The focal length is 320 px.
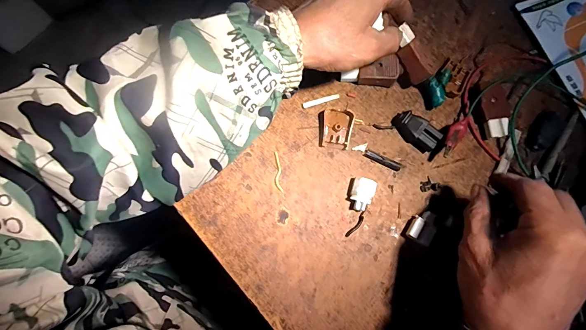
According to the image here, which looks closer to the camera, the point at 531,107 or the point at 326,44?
the point at 326,44

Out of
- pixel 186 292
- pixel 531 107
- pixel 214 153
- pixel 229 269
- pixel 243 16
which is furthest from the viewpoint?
pixel 186 292

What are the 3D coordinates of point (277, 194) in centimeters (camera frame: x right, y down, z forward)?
(-1.5, 3.0, 32.0)

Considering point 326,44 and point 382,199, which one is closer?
point 326,44

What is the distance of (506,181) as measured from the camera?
25.2cm

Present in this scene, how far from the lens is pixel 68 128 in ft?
0.769

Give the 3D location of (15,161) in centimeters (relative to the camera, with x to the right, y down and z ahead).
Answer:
(-18.2, -0.3, 20.8)

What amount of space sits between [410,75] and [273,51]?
0.535ft

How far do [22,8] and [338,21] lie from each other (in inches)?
56.43

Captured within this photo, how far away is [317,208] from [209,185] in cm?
11.1

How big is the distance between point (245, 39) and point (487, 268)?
23.5 centimetres

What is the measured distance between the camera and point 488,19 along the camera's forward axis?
1.200 ft

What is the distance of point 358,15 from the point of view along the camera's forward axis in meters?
0.258

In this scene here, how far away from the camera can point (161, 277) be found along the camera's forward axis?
0.550 metres

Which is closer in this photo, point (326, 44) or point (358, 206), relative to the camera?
point (326, 44)

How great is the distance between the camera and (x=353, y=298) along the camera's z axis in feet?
0.994

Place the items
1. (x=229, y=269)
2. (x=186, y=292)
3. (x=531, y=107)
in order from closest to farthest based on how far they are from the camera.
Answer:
(x=229, y=269) → (x=531, y=107) → (x=186, y=292)

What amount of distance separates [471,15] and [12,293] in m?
0.500

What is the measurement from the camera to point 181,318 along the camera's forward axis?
1.545 feet

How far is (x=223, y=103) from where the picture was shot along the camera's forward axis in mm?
250

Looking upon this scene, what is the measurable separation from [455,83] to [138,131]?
1.055 feet

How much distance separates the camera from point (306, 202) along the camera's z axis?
32.0cm

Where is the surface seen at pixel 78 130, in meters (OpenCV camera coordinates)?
(-0.157, -0.025, 0.232)
